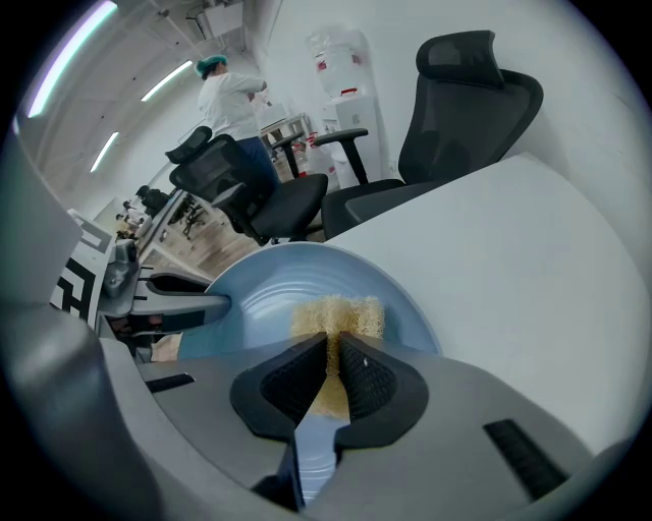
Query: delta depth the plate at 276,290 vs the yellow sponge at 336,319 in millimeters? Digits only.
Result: 47
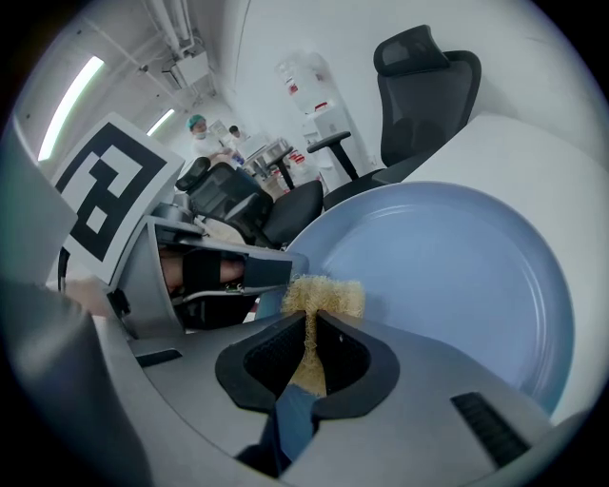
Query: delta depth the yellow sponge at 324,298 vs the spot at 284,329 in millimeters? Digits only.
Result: 37
